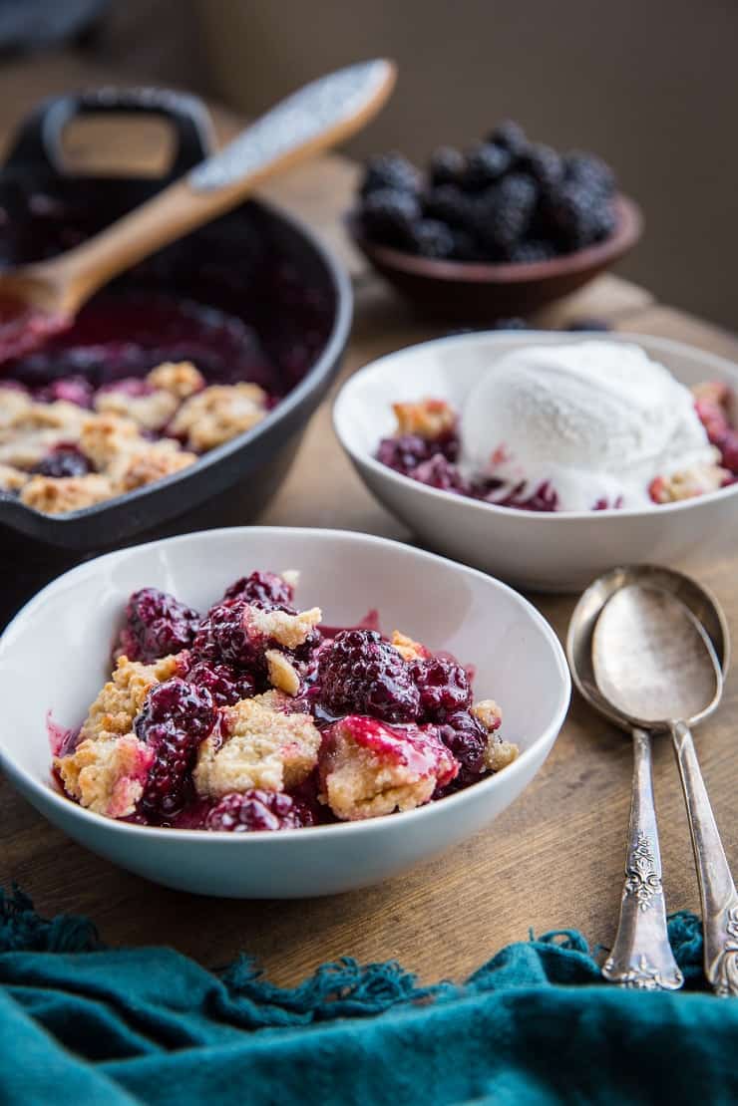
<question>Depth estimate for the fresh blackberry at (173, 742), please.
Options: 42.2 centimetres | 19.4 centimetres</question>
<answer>42.2 centimetres</answer>
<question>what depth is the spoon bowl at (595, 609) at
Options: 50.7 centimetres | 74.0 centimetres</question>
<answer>50.7 centimetres</answer>
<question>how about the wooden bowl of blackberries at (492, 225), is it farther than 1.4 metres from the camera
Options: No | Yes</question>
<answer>No</answer>
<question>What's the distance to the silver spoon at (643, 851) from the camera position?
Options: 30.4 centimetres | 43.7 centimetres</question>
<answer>43.7 centimetres</answer>
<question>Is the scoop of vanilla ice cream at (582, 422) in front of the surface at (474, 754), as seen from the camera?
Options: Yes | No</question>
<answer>No</answer>
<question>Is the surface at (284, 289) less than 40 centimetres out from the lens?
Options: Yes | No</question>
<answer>No</answer>
